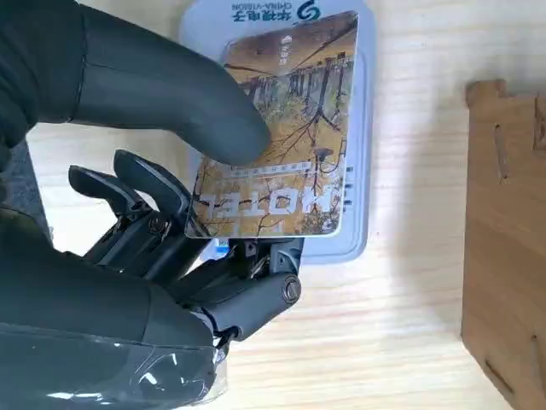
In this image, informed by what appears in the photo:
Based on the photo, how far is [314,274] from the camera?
216 millimetres

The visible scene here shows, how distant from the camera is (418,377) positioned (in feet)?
0.799

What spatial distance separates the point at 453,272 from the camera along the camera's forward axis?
22.4 cm

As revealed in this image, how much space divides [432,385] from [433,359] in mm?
21

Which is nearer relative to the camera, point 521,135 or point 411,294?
point 521,135

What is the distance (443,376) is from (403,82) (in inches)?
7.46

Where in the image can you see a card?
(287,137)

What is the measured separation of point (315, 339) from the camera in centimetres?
23.0

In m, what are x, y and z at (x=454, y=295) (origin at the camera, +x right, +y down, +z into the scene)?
(0.112, 0.056, 0.229)

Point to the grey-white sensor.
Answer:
[363, 171]

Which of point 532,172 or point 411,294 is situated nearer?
point 532,172

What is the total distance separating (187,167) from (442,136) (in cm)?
14.2

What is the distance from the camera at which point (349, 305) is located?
0.737ft

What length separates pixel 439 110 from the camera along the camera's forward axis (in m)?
0.198

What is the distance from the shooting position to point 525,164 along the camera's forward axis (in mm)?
164

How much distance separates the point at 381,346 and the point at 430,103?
14.9 cm

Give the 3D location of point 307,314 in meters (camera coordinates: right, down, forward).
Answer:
(0.021, 0.067, 0.225)

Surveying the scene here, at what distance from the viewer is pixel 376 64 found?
0.189m
